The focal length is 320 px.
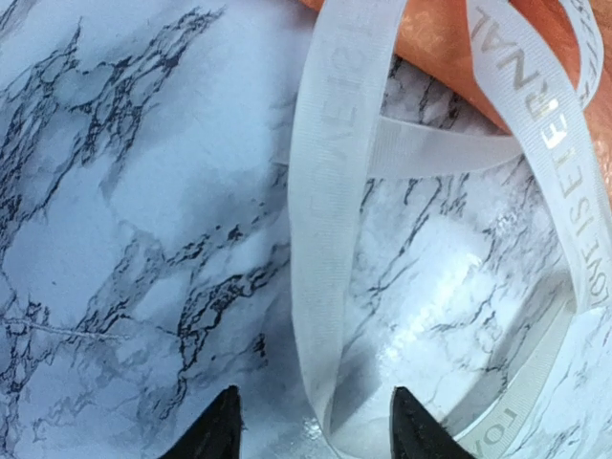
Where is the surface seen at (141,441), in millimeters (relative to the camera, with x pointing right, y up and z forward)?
(-65, -78, 94)

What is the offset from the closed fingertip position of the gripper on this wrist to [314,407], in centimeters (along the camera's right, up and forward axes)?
(0.0, -0.6, 0.8)

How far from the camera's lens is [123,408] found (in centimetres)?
9.2

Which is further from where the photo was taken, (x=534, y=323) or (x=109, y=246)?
(x=534, y=323)

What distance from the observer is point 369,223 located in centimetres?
10.0

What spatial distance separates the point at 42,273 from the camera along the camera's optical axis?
0.283 ft

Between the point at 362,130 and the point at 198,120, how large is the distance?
0.170 ft

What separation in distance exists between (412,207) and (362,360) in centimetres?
5.3

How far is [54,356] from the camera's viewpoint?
88 millimetres

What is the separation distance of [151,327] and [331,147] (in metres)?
0.08

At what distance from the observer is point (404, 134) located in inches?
3.94

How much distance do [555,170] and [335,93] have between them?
71 mm

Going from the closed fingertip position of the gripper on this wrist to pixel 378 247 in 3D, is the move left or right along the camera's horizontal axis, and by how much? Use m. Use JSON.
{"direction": "right", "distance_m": 0.020}

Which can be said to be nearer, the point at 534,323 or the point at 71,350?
the point at 71,350

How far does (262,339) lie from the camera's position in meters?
0.10

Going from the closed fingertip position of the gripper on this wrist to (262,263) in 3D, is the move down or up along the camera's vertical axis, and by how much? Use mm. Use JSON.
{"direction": "up", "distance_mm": 45}

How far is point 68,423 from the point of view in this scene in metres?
0.09

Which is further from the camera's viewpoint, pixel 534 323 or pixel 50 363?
pixel 534 323

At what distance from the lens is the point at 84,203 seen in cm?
8.8

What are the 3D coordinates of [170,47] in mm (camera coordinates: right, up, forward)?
(-47, 63, 89)

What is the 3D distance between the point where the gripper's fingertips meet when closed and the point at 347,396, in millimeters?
15

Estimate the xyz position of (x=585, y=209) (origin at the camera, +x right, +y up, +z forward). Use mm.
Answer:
(86, 8, 76)

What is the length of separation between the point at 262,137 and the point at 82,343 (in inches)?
3.72

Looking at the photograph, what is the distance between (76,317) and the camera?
0.09 m
